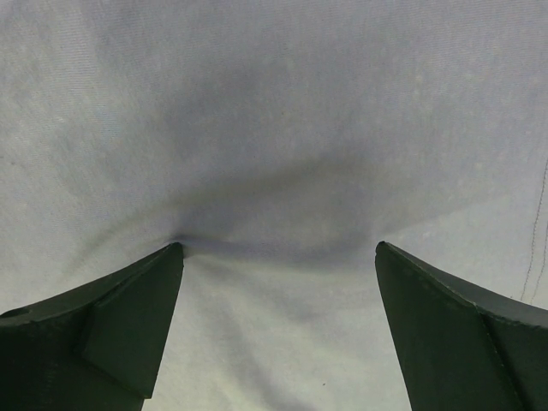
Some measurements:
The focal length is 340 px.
Prompt: Where in the image can you see the fabric? It may not be in the frame, in which case answer "N/A".
Response: x=282, y=128

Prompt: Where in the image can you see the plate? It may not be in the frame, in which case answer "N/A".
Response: N/A

